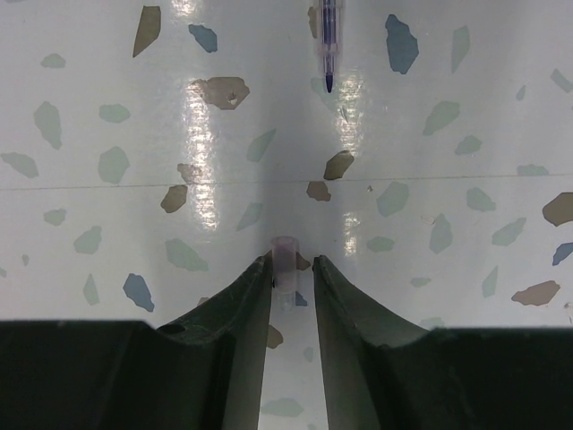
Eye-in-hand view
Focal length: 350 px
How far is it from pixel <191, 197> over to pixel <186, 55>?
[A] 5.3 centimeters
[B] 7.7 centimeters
A
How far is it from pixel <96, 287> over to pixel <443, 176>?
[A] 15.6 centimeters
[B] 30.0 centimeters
A
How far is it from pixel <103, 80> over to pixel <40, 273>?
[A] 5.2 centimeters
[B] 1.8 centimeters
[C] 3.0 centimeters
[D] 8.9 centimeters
D
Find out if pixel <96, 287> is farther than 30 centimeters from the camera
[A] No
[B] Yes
A
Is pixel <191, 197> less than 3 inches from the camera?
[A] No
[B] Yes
A
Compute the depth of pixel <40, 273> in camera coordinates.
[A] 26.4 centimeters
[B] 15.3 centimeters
B
